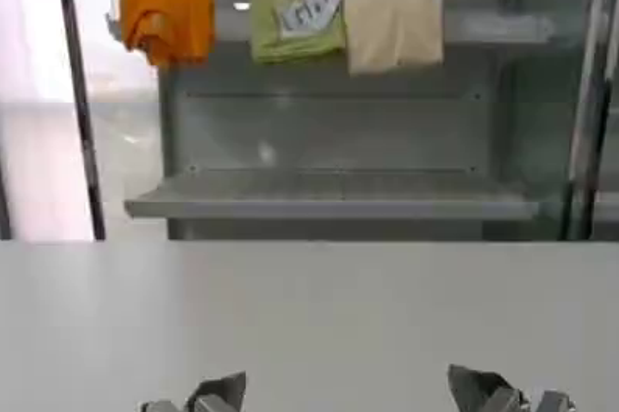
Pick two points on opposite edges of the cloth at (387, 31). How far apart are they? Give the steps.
True size ≈ 18.8 cm
Opposite edges: (347, 31), (442, 31)
Size in the image = 442 − 347 = 95 px
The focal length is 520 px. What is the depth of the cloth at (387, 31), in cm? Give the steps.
Depth = focal length × true size / size in the image = 520 × 18.8 / 95 = 102.9 cm
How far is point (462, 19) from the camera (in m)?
1.029
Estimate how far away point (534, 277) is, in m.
0.489
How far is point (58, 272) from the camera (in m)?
0.490
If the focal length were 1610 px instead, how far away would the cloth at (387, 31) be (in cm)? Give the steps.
Depth = focal length × true size / size in the image = 1610 × 18.8 / 95 = 318.6 cm
